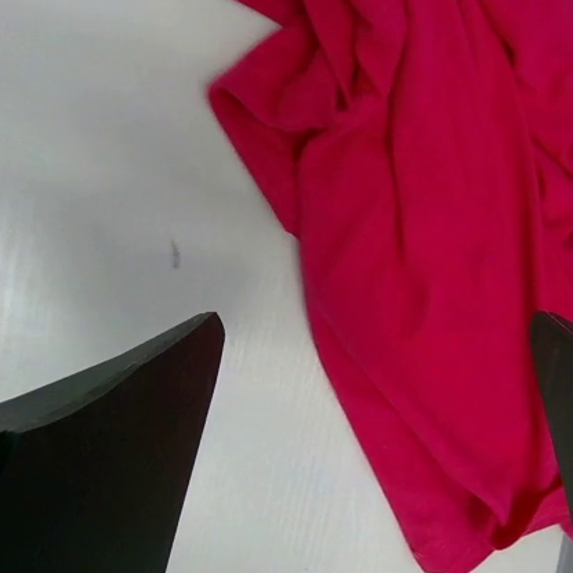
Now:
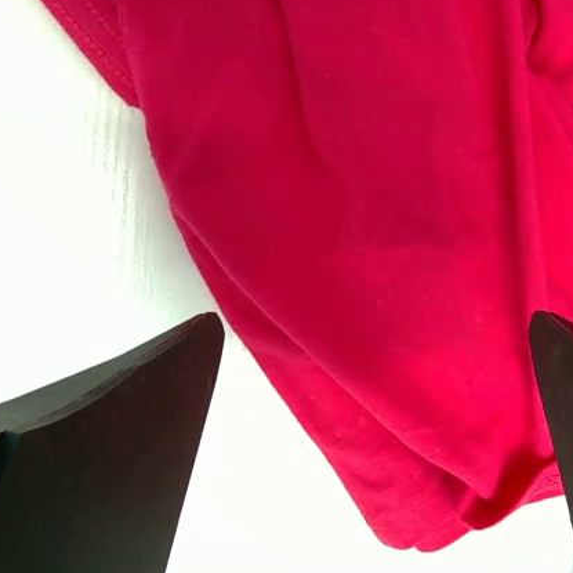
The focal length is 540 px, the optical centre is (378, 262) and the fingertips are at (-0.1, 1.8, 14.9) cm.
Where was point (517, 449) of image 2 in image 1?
[523, 487]
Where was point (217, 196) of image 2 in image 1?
[346, 297]
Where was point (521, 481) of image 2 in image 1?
[527, 512]
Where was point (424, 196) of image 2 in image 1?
[475, 296]
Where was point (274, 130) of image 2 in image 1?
[383, 252]
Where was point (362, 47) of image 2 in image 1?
[442, 201]
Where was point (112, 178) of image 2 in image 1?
[273, 288]
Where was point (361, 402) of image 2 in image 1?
[425, 443]
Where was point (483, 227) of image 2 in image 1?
[511, 318]
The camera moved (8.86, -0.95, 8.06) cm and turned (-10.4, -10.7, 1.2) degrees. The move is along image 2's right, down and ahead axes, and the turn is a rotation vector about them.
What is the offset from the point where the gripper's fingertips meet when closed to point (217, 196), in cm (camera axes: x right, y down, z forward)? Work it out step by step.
Same point in image 1: (346, 297)
Lens distortion: small
With the camera's turn undone = (346, 297) rotated by (10.4, 10.7, -1.2) degrees = (447, 198)
Disparity in x = 447 - 217 = 230 px
Pixels from centre = 447 - 378 = 69 px
Depth = (focal length * move right - pixels from centre * move ahead) / disparity = (540 * 8.86 - 69 * 8.06) / 230 = (4784.4 - 556.14) / 230 = 4228.26 / 230 = 18.4 cm
Right of the camera = (x - centre x) * depth / focal length = (217 - 378) * 18.4 / 540 = -5.5 cm
Down from the camera = (y - centre y) * depth / focal length = (196 - 262) * 18.4 / 540 = -2.2 cm
From the fingertips = (right, down, depth) - fingertips = (-5.5, -2.2, 18.4) - (-0.1, 1.8, 14.9) = (-5.4, -4.0, 3.5) cm
If I closed now, would that point be between the fingertips? no
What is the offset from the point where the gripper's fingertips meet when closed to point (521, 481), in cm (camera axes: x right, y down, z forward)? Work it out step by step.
Same point in image 1: (527, 512)
Lens distortion: small
With the camera's turn undone = (527, 512) rotated by (10.4, 10.7, -1.2) degrees = (633, 410)
Disparity in x = 633 - 521 = 112 px
Pixels from centre = 633 - 378 = 255 px
Depth = (focal length * move right - pixels from centre * move ahead) / disparity = (540 * 8.86 - 255 * 8.06) / 112 = (4784.4 - 2055.3) / 112 = 2729.1 / 112 = 24.4 cm
Right of the camera = (x - centre x) * depth / focal length = (521 - 378) * 24.4 / 540 = 6.5 cm
Down from the camera = (y - centre y) * depth / focal length = (481 - 262) * 24.4 / 540 = 9.9 cm
From the fingertips = (right, down, depth) - fingertips = (6.5, 9.9, 24.4) - (-0.1, 1.8, 14.9) = (6.6, 8.1, 9.5) cm
If I closed now, would that point be between the fingertips? no
